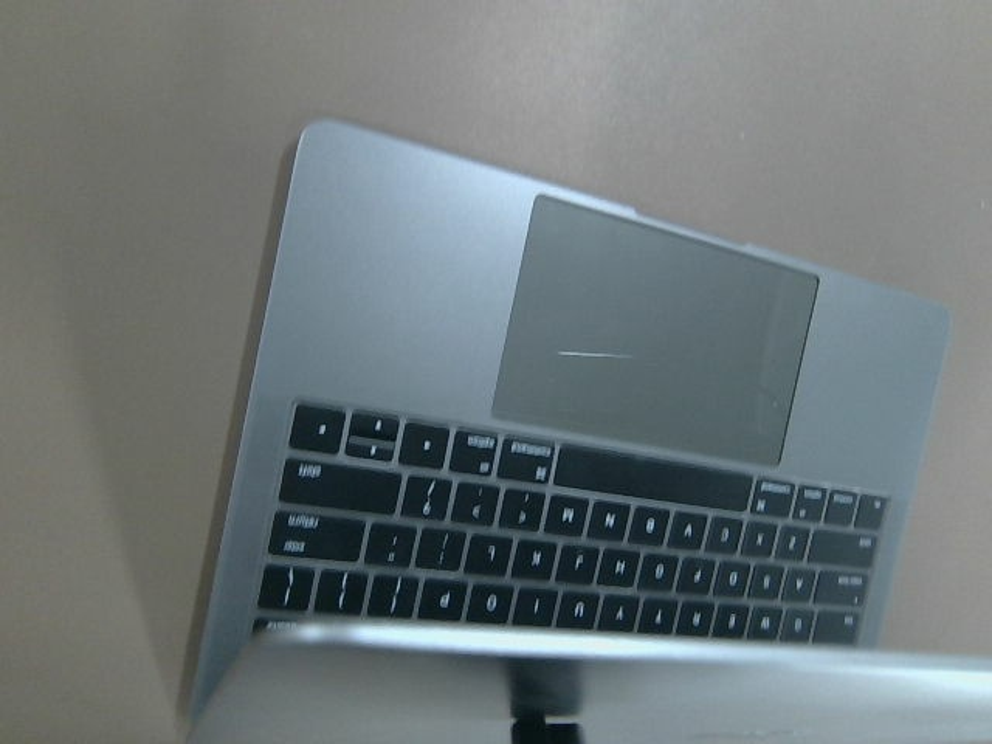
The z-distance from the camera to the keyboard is 26.1 centimetres.
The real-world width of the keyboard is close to 7.3 centimetres.
